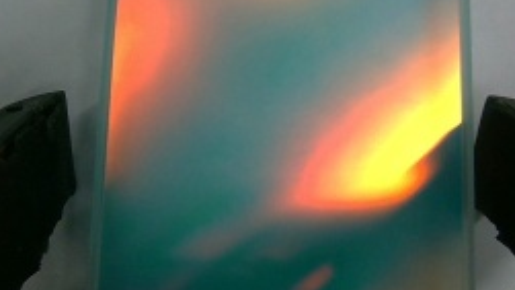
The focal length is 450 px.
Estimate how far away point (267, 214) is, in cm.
8.3
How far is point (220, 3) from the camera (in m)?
0.099
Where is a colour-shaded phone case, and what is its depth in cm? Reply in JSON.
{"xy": [286, 200], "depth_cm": 8.4}
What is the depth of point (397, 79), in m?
0.096
